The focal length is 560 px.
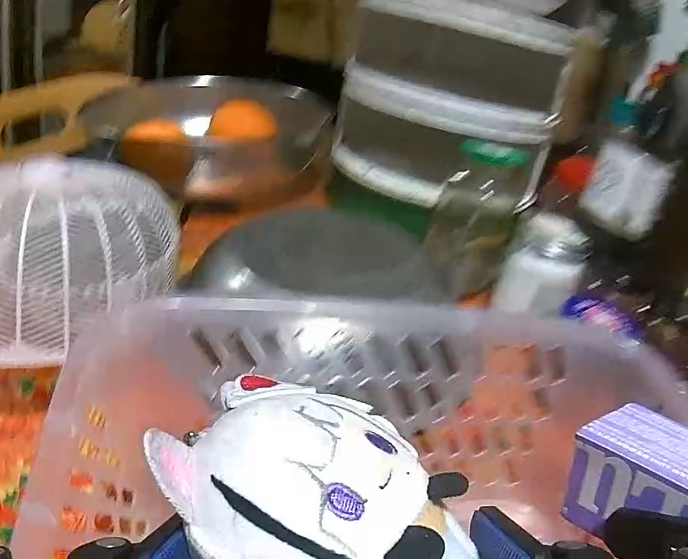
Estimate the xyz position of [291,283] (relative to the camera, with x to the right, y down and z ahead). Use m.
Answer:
(-0.036, 0.003, 0.383)

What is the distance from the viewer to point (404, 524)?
0.111 meters

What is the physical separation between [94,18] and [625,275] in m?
2.163

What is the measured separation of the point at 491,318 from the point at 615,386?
83 mm

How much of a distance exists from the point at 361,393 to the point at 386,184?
343 millimetres

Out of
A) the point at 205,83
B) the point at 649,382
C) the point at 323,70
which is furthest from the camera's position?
the point at 323,70

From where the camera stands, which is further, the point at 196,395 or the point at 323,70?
the point at 323,70

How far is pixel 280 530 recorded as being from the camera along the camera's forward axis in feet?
0.341

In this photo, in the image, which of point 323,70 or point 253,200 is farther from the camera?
point 323,70

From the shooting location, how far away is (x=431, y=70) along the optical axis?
51.9 centimetres

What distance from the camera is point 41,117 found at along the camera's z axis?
0.694 meters

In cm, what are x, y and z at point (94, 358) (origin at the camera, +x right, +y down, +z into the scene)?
(-9.9, 2.8, 20.4)

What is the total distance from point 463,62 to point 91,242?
1.236 feet

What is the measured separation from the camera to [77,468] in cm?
17.2

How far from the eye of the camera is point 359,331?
0.833ft

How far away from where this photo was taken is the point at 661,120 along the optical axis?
0.421 m

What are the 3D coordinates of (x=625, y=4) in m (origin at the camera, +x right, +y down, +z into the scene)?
(0.485, -0.514, 0.804)

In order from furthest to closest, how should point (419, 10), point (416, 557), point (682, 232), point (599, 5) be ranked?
point (599, 5), point (419, 10), point (682, 232), point (416, 557)

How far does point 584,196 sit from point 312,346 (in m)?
0.313

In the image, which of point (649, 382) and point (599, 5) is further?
point (599, 5)

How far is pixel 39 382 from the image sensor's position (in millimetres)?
350

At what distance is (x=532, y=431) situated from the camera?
296 millimetres

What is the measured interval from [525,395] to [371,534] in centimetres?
20.0
